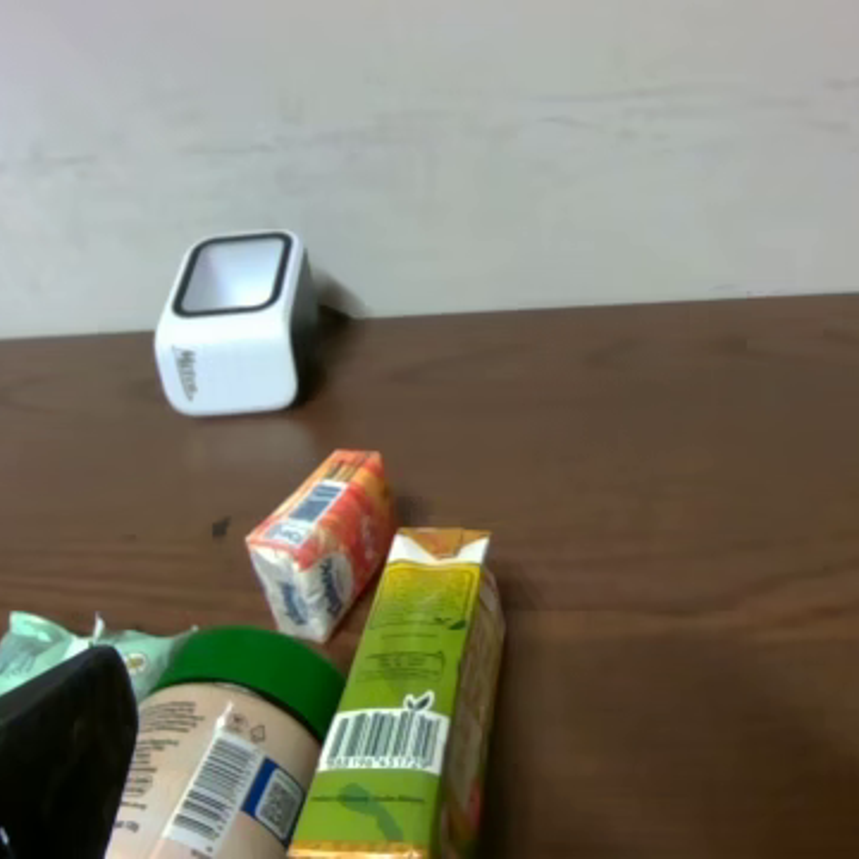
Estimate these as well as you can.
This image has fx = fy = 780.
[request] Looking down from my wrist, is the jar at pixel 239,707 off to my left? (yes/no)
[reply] Yes
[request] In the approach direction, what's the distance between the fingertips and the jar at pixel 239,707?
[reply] About 9.7 centimeters
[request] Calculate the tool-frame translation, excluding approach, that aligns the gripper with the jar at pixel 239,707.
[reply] 7.9 centimeters left; 9.6 centimeters down
